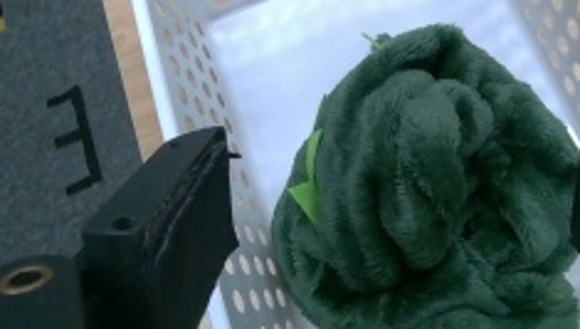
how far away is the point at (238,315) from the camera in this shot -> 0.194 m
Distance of the point at (499,87) from camera < 0.1 m? Reply YES or NO. -> NO
From where the camera sits, does the point at (302,191) lie nearer than the point at (230,58)? Reply YES or NO. -> YES
Which is nearer to us in this shot, the point at (341,16) or the point at (176,159)? -> The point at (176,159)
Give the depth of the point at (371,300) relative to the camera. -> 0.184 m
Measure the straight-line distance from the point at (371,300) to the point at (499,87). -> 0.091 m
Q: distance between the point at (176,159) and the point at (230,58)? -> 0.207 m
